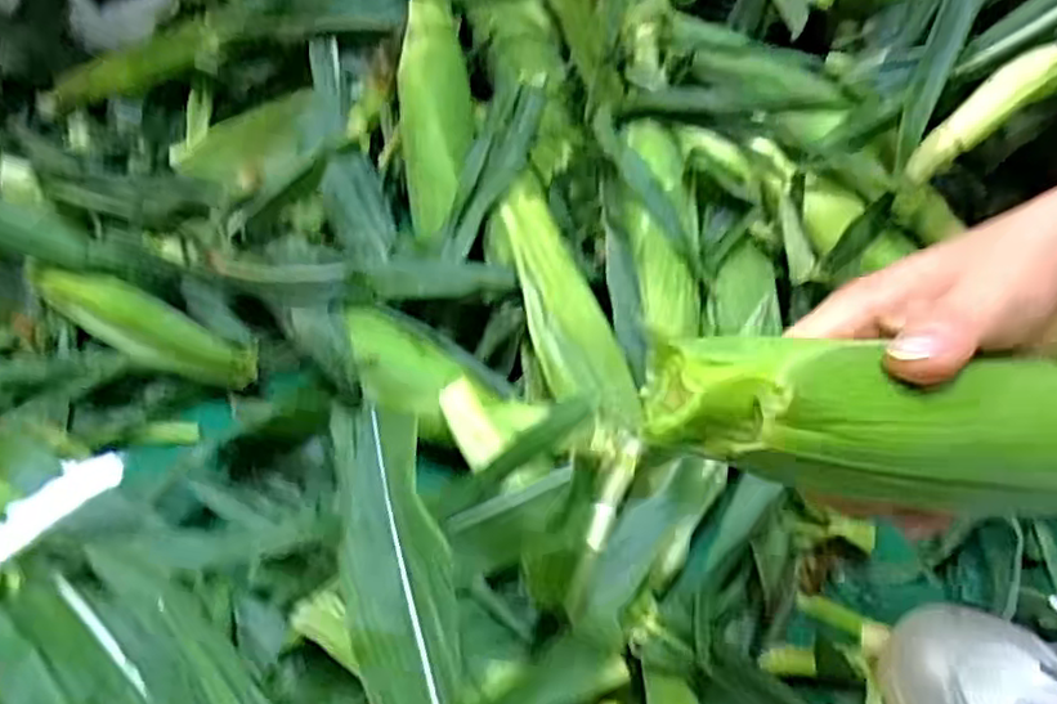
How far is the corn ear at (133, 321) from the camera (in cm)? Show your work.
Endpoints: (41, 270), (245, 386)
Real span ≈ 17.2 cm
Span in the image = √((245 - 41)² + (386 - 270)²) = 235 px
Focal length ≈ 830 px
Depth = focal length × real span / span in the image = 830 × 17.2 / 235 = 60.7 cm
